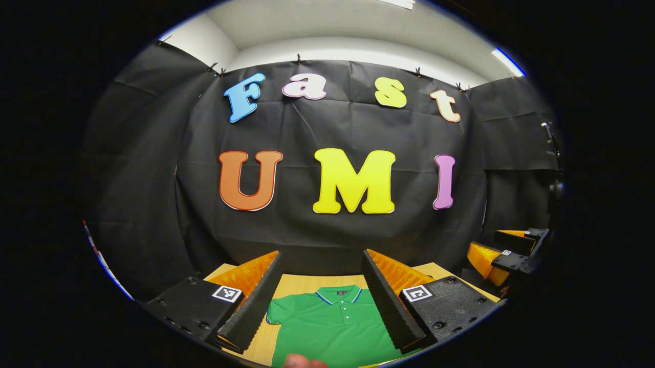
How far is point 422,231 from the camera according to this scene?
63.0cm

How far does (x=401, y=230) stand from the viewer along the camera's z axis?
0.625 meters

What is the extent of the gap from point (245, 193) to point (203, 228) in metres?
0.297

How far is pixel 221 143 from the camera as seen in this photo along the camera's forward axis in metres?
0.659

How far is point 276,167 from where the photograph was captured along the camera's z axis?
0.655m

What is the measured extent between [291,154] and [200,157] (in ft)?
1.520

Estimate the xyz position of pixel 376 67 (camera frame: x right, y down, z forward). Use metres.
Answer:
(0.311, -0.843, 0.718)

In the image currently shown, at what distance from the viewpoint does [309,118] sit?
0.682m

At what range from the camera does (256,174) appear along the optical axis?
65.3 cm

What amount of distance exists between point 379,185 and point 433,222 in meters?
0.343

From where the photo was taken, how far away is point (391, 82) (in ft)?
2.358

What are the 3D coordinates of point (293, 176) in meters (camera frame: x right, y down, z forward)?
(-0.131, -0.048, 0.651)

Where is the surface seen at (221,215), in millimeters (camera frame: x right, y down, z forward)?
(-462, 147, 603)

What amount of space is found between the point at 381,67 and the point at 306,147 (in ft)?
2.607

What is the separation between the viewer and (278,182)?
64.8 centimetres

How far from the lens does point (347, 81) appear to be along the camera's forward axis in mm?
707

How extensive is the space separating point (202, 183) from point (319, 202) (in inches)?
21.65

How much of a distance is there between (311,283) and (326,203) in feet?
1.245
